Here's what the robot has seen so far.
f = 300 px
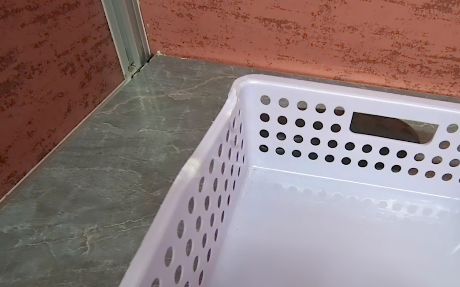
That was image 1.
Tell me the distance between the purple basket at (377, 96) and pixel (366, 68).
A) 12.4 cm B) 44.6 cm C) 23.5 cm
C
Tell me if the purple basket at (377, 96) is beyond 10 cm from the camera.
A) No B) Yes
B
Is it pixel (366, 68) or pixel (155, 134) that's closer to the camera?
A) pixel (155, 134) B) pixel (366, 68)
A
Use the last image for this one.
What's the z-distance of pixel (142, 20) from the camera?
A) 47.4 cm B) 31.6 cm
A
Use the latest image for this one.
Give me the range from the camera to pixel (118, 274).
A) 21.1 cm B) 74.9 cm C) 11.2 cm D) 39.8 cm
A
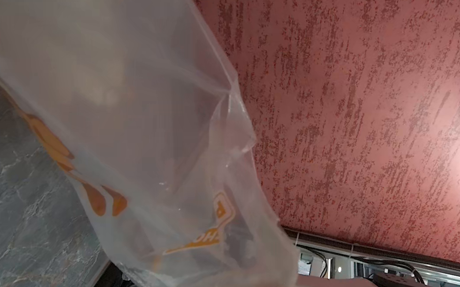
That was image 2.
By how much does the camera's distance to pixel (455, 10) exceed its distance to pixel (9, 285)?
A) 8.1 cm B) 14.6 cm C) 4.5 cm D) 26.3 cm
B
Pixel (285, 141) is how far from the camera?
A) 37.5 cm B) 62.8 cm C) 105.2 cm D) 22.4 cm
B
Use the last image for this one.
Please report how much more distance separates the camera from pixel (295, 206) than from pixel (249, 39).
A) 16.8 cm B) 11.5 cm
A
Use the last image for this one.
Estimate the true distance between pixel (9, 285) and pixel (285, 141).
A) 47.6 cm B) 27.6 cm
A
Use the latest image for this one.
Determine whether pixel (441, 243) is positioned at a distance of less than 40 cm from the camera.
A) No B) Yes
A
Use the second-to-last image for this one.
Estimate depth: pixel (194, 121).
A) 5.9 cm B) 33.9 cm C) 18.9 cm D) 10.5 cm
B
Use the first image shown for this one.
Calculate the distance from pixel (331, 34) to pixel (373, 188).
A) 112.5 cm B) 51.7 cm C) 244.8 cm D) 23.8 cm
D
